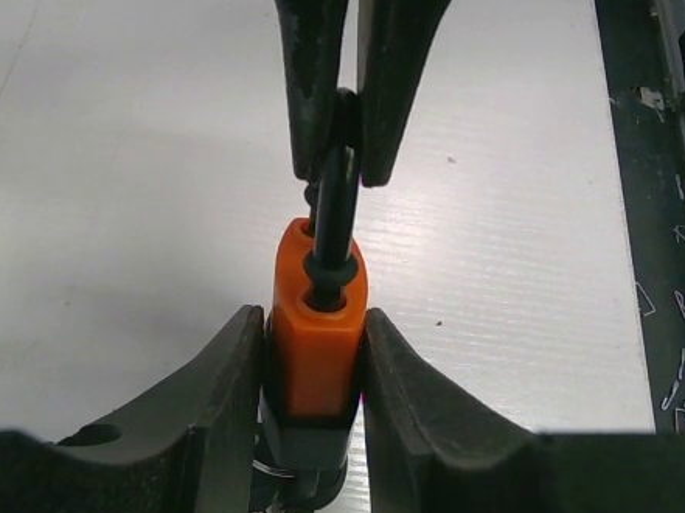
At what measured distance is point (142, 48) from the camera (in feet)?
0.770

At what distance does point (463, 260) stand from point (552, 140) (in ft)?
0.224

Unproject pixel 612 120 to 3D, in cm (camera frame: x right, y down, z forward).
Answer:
(12.1, -6.1, 27.0)

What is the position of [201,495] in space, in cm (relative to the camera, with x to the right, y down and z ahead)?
(-1.6, 2.6, 6.6)

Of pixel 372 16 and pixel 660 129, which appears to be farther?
pixel 660 129

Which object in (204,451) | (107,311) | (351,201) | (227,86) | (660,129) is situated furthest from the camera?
(660,129)

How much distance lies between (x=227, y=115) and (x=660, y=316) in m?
0.181

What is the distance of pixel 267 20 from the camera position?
248 millimetres

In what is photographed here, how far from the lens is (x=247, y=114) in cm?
22.7

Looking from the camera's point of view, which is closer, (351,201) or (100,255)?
(351,201)

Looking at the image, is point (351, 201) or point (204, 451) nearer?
point (204, 451)

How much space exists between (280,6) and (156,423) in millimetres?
58

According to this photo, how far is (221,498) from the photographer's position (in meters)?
0.080

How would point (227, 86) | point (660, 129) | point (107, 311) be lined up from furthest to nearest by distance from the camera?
point (660, 129)
point (227, 86)
point (107, 311)

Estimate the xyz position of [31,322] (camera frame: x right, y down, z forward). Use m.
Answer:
(-0.097, 0.021, 0.185)

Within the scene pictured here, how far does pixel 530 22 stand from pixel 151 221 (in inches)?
7.31

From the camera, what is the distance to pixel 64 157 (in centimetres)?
21.0

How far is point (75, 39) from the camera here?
0.233m

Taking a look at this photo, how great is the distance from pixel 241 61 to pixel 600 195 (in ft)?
0.489

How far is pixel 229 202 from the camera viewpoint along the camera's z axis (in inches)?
8.29

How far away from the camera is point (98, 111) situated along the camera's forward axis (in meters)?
0.220

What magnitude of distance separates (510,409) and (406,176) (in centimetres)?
8.9

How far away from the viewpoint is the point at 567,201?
0.751 ft
